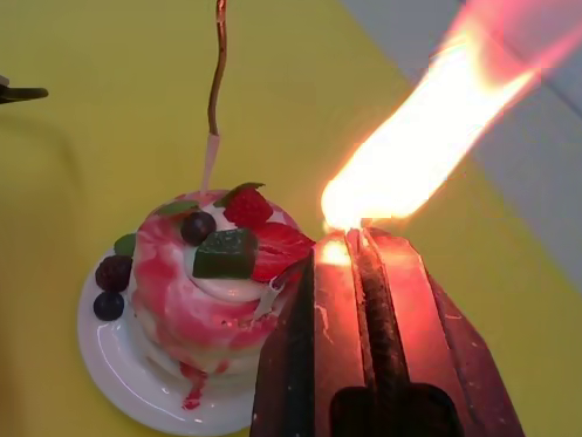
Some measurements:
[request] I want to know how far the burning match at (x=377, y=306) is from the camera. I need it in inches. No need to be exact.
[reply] The burning match at (x=377, y=306) sits about 3 in away.
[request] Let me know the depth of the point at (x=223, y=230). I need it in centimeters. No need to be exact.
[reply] Somewhere near 21 cm.
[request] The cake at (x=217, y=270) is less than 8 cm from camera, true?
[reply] No
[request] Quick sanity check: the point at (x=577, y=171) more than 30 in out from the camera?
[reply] No
